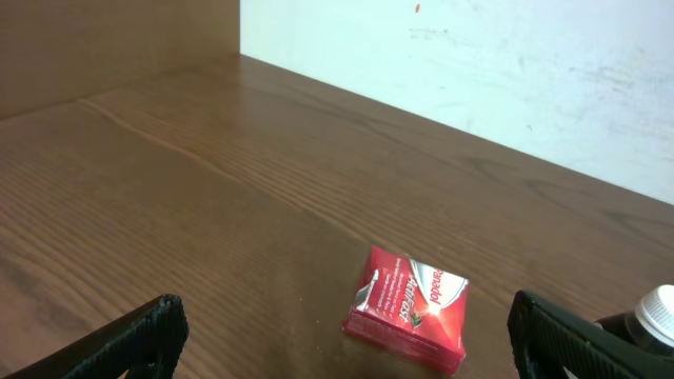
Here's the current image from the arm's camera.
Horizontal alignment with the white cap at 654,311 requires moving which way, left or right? Right
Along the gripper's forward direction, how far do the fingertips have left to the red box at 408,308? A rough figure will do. Approximately 11 centimetres
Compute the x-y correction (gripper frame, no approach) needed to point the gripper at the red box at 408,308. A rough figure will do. 5 centimetres to the right; 12 centimetres down
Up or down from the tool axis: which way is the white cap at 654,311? Down
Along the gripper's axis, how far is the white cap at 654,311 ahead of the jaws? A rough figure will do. Approximately 7 centimetres
